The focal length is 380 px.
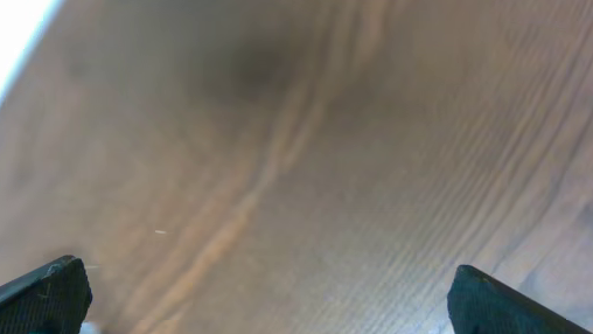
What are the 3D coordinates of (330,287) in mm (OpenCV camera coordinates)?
(26, 95, 305)

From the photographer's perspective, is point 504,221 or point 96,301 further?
point 96,301

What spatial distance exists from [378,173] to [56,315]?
9.90 inches

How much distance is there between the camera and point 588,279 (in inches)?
10.26

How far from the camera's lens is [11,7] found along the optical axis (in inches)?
13.99

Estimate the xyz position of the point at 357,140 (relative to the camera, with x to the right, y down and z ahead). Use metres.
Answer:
(0.048, -0.021, 0.308)

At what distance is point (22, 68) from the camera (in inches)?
17.12

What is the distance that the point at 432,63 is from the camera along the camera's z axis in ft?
0.975

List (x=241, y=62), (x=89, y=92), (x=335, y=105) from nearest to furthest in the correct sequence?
1. (x=335, y=105)
2. (x=241, y=62)
3. (x=89, y=92)

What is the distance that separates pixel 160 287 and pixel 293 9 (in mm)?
283

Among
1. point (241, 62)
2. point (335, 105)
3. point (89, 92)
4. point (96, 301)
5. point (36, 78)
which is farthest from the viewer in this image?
point (36, 78)

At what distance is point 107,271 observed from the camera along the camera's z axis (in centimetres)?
36.8

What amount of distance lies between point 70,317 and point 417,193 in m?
0.251

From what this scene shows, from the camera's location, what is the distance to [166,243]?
1.154 feet

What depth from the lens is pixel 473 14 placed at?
29.1 cm

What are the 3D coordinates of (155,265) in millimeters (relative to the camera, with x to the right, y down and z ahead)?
(-134, 94, 353)

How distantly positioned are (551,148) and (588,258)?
0.241 ft

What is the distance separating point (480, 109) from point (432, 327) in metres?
0.161

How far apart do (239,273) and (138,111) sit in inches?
7.63

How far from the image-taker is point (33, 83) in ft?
1.401

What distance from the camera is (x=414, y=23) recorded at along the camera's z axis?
0.303 meters

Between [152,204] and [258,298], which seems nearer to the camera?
[258,298]

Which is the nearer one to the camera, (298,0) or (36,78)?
(298,0)
